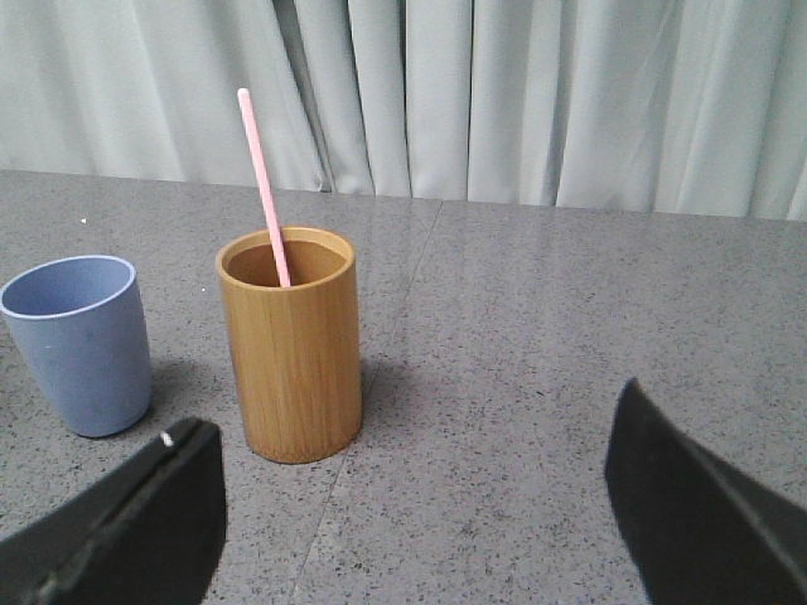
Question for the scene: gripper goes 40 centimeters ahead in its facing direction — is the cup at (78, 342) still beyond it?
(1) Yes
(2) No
(2) No
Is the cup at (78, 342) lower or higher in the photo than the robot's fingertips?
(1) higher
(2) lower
(1) higher
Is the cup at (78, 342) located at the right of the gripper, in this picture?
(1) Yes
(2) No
(2) No
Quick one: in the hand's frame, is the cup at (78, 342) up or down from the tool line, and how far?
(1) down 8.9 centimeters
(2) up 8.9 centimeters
(1) down 8.9 centimeters
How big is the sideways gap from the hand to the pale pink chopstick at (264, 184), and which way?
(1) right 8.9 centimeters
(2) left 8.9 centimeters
(2) left 8.9 centimeters
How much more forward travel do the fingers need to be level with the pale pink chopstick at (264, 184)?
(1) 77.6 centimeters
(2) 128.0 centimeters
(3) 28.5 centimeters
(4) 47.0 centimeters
(3) 28.5 centimeters
